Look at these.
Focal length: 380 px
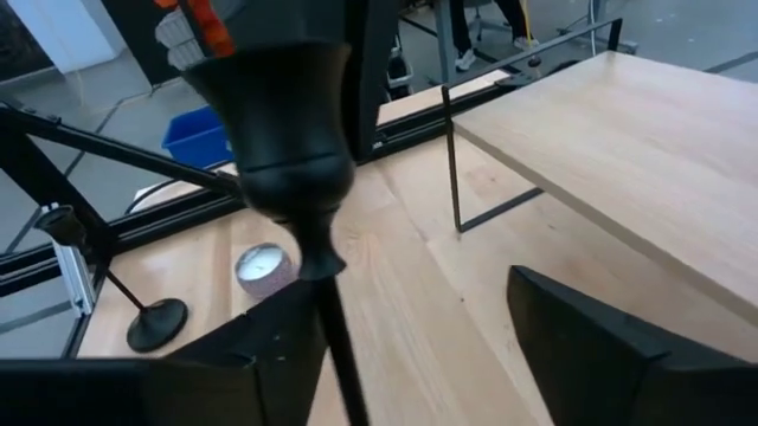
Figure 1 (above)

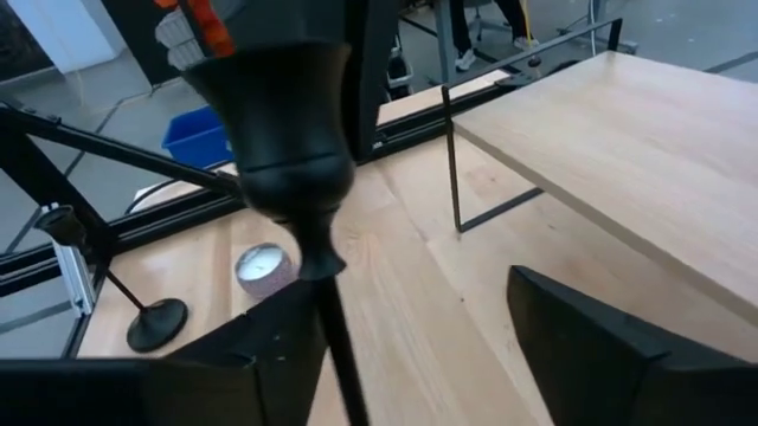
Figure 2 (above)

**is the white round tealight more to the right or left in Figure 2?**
left

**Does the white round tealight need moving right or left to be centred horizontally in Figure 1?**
right

